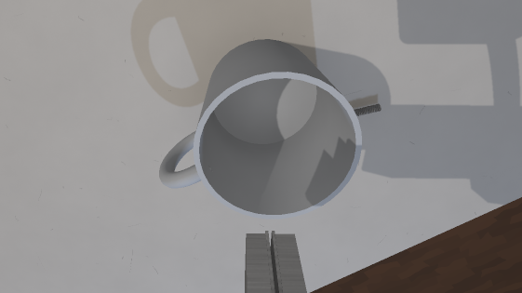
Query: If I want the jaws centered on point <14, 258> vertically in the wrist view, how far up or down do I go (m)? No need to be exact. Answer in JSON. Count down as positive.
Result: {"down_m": 0.17}
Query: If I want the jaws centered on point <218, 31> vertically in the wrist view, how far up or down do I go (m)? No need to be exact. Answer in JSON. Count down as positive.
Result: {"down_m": -0.05}
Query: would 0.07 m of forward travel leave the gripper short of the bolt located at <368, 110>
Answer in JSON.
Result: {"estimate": true}
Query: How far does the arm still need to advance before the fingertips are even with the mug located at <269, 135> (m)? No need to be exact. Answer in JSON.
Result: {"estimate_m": 0.15}
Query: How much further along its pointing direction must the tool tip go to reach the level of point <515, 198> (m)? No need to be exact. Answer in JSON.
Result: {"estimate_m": 0.15}
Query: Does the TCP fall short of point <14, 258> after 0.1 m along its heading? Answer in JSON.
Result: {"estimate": true}
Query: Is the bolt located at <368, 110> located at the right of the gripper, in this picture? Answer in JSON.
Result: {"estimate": true}
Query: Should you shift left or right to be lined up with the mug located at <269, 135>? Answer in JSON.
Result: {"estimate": "right"}
